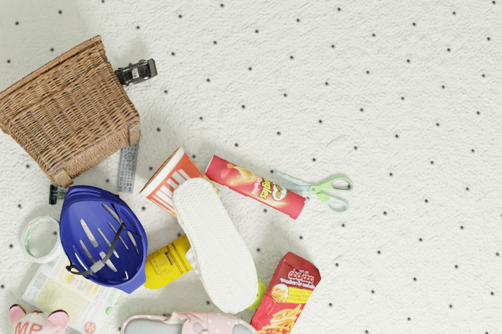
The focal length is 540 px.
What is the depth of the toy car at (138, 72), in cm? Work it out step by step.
Edge pixels: (117, 79), (155, 65)
Physical size across the line of sight ≈ 8.3 cm
Size in the image = √((155 - 117)² + (79 - 65)²) = 40 px
Distance from the camera = focal length × physical size / size in the image = 540 × 8.3 / 40 = 112.0 cm
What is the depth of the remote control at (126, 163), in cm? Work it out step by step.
Edge pixels: (136, 139), (130, 192)
Physical size across the line of sight ≈ 11.0 cm
Size in the image = √((136 - 130)² + (192 - 139)²) = 53 px
Distance from the camera = focal length × physical size / size in the image = 540 × 11.0 / 53 = 112.1 cm
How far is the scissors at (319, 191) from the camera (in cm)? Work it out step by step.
Edge pixels: (282, 185), (351, 190)
Physical size across the line of sight ≈ 14.5 cm
Size in the image = √((351 - 282)² + (190 - 185)²) = 69 px
Distance from the camera = focal length × physical size / size in the image = 540 × 14.5 / 69 = 113.5 cm
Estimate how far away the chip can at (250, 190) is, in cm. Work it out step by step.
Edge pixels: (207, 165), (302, 209)
Physical size across the line of sight ≈ 21.4 cm
Size in the image = √((302 - 207)² + (209 - 165)²) = 105 px
Distance from the camera = focal length × physical size / size in the image = 540 × 21.4 / 105 = 110.1 cm
